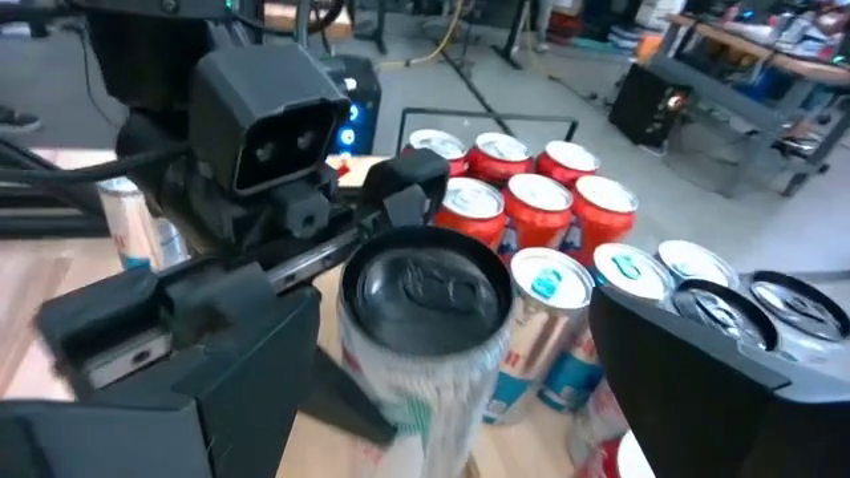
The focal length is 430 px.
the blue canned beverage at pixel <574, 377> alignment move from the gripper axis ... 10.1 cm right, then 15.3 cm down
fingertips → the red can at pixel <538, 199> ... 26.4 cm
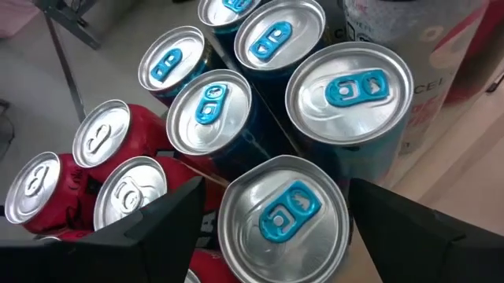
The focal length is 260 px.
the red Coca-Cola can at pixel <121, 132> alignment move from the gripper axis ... 10.2 cm left, then 0.3 cm up
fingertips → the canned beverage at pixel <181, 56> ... 10.6 cm
